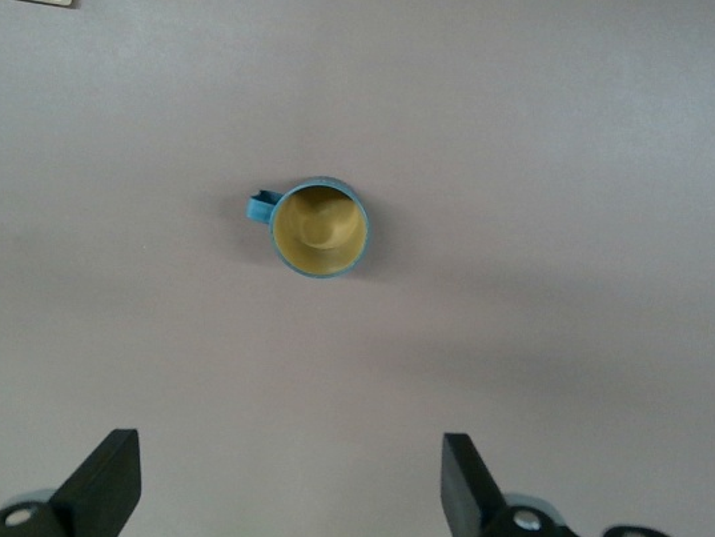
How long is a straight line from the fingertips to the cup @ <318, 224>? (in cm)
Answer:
The cup @ <318, 224> lies roughly 37.5cm from the fingertips.
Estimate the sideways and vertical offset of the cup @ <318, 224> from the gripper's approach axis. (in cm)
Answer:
The alignment correction needed for the cup @ <318, 224> in the gripper's frame is 0.3cm to the right and 5.0cm up.
